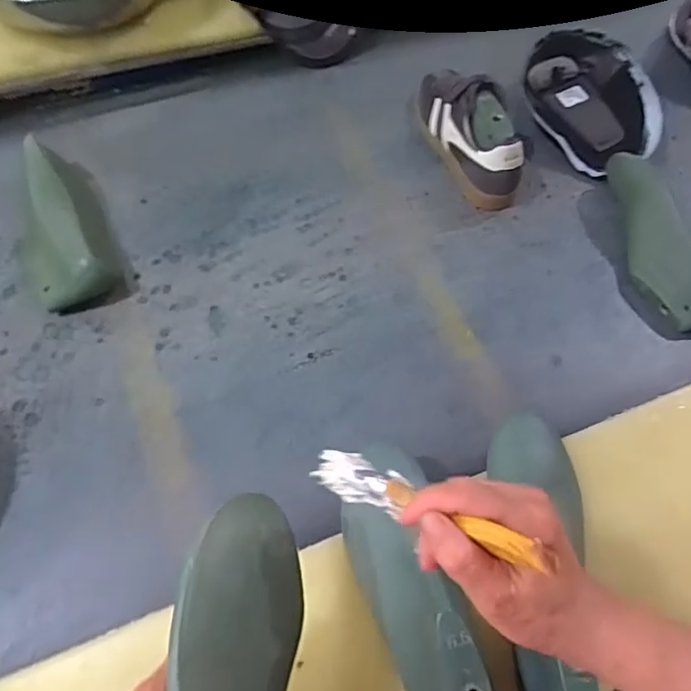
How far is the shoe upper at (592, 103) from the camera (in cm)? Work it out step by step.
Edge pixels: (556, 30), (644, 158)
True span ≈ 23.0 cm
Span in the image = √((644 - 556)² + (158 - 30)²) = 155 px
Focal length ≈ 580 px
Depth = focal length × true span / span in the image = 580 × 23.0 / 155 = 86.1 cm
